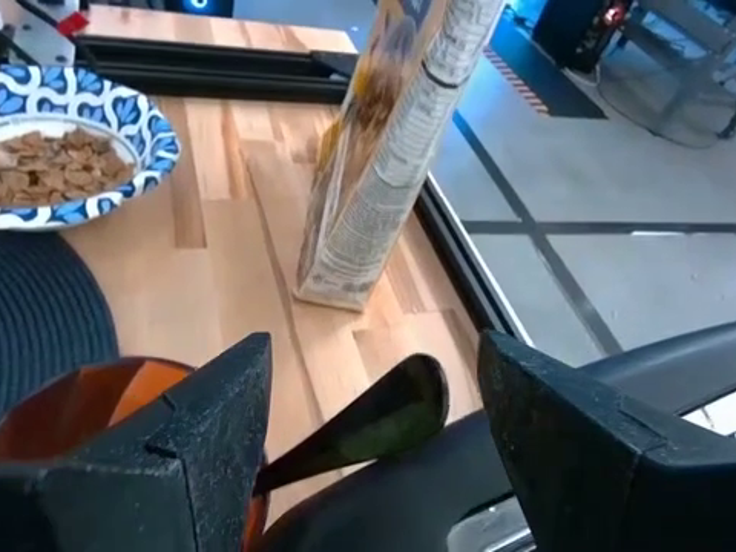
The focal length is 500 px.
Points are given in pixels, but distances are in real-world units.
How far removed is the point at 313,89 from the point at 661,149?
9.255 feet

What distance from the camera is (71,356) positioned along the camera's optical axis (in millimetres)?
278

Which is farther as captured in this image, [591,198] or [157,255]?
[591,198]

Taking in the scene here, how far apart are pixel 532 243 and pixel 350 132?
64.98 inches

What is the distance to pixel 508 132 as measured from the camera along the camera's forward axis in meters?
2.45

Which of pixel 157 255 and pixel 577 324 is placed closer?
pixel 157 255

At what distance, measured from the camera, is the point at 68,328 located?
288mm

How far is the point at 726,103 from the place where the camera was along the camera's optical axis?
3.25 m

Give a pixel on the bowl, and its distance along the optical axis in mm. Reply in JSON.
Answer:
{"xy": [20, 141], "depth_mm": 363}

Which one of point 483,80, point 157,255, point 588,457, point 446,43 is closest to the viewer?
point 588,457

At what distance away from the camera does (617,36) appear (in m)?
3.35

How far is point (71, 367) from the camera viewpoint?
274 mm

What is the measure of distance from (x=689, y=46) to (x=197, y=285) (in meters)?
3.59

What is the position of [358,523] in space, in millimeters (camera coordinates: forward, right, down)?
(109, -2, 54)

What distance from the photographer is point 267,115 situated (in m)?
0.50

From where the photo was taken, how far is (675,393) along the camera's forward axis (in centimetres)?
14.4

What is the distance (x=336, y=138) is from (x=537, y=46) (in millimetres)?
3419

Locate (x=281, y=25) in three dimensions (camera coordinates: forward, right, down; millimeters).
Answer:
(637, -113, -325)
